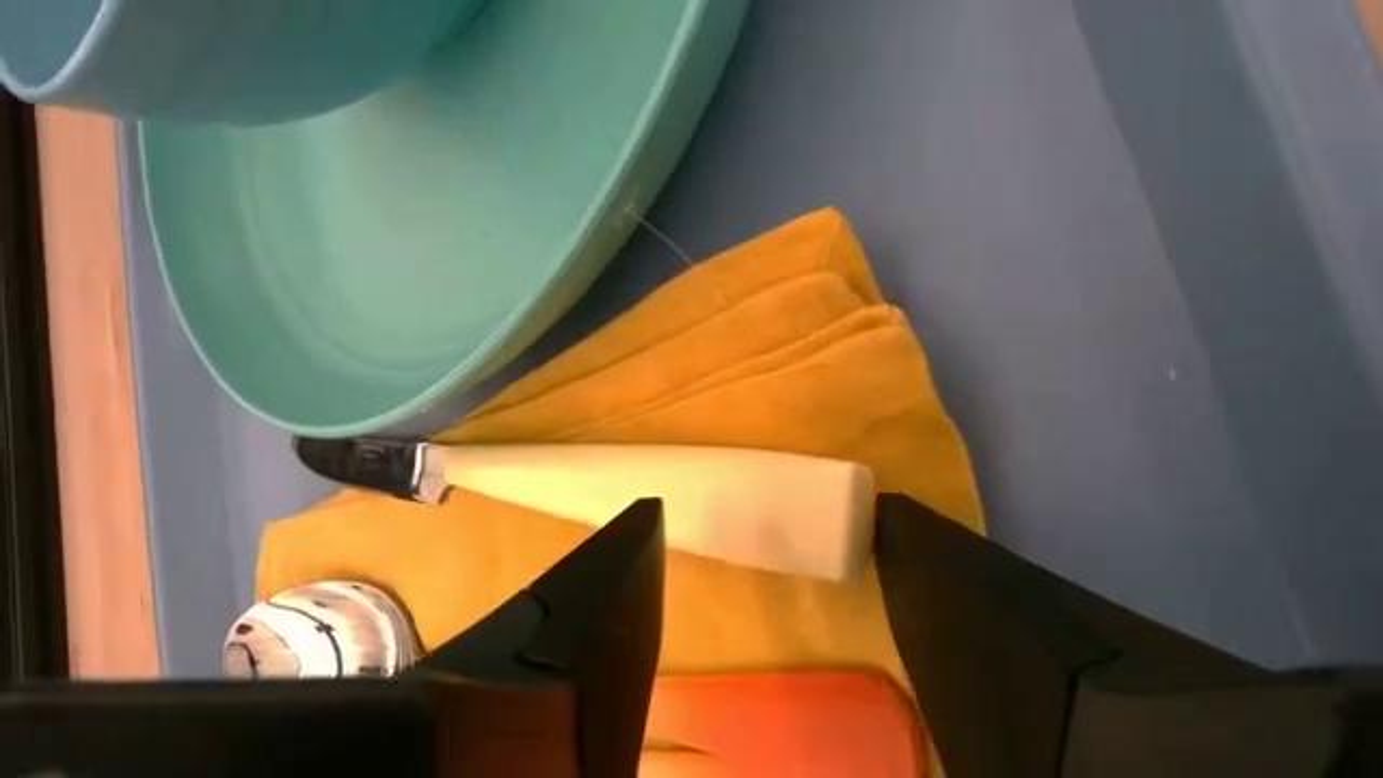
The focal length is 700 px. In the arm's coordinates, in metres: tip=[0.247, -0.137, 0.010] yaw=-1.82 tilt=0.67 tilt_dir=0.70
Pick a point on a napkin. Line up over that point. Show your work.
Napkin: at (735, 422)
Going straight down, the gripper lands at: (762, 518)
Gap right in the image ≈ -0.010 m
Gap up in the image ≈ 0.014 m
Image right, in the arm's axes = (cos(yaw), sin(yaw)) = (cos(-1.82), sin(-1.82)) = (-0.247, -0.969)
Image up, in the arm's axes = (-sin(yaw), cos(yaw)) = (0.969, -0.247)
Move = gap right × image right + gap up × image up = -0.010 × (-0.247, -0.969) + 0.014 × (0.969, -0.247) = (0.016, 0.006) m
Goal = tip + move = (0.247, -0.137) + (0.016, 0.006) = (0.263, -0.131) m
Length of the move = √(0.016² + 0.006²) = 0.017 m
Lined up before moving (within 0.02 m)? 0.017 < 0.02, so yes
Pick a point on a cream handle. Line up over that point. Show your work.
Cream handle: at (724, 500)
Going straight down, the gripper lands at: (762, 518)
Gap right in the image ≈ -0.007 m
Gap up in the image ≈ 0.001 m
Image right, in the arm's axes = (cos(yaw), sin(yaw)) = (cos(-1.82), sin(-1.82)) = (-0.247, -0.969)
Image up, in the arm's axes = (-sin(yaw), cos(yaw)) = (0.969, -0.247)
Move = gap right × image right + gap up × image up = -0.007 × (-0.247, -0.969) + 0.001 × (0.969, -0.247) = (0.003, 0.007) m
Goal = tip + move = (0.247, -0.137) + (0.003, 0.007) = (0.250, -0.130) m
Length of the move = √(0.003² + 0.007²) = 0.008 m
Lined up before moving (within 0.02 m)? 0.008 < 0.02, so yes
